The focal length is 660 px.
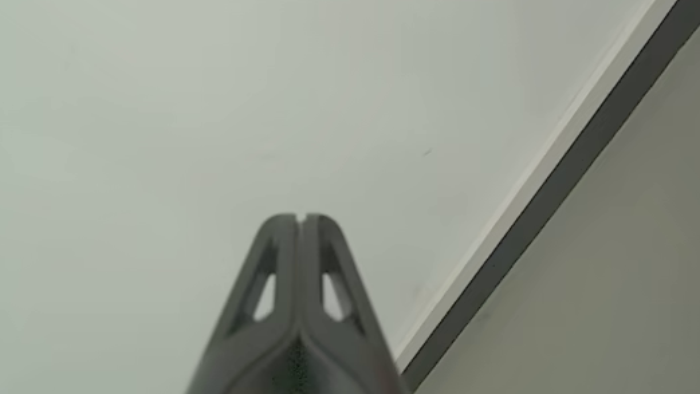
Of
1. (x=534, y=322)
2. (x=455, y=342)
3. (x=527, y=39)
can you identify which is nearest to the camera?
(x=527, y=39)

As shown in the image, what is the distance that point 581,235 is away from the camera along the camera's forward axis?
2.621ft

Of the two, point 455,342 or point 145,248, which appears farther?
point 455,342

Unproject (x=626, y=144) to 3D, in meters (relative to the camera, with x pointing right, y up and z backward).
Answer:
(0.316, 0.061, -0.777)

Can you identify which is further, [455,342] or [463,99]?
[455,342]

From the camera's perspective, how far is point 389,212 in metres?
0.83

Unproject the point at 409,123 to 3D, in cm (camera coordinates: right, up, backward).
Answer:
(6.6, 8.4, -75.7)

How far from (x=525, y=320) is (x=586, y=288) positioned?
110 millimetres

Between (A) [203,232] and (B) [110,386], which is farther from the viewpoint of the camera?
(B) [110,386]

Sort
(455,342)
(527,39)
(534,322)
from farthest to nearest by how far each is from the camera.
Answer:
(455,342) → (534,322) → (527,39)

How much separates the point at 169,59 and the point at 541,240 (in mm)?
512

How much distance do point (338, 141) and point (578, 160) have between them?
11.40 inches

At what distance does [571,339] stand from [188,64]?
524mm

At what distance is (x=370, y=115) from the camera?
2.442 feet

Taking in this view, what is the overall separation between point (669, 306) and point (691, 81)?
0.24 metres

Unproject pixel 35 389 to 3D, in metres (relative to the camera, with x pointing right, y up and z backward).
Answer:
(-0.463, -0.283, -0.941)

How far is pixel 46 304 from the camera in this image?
852mm

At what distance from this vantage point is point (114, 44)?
663 mm

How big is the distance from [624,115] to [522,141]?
117 millimetres

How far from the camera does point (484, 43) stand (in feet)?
2.34

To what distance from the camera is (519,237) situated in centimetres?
86.6

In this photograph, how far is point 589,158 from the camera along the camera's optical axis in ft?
2.65

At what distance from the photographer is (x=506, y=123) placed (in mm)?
773
